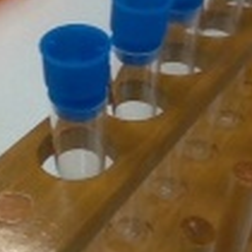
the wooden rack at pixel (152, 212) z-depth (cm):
22.5
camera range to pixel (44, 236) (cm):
12.5
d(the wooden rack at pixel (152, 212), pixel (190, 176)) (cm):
2.8
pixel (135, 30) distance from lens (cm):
13.5
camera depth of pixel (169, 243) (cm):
21.2
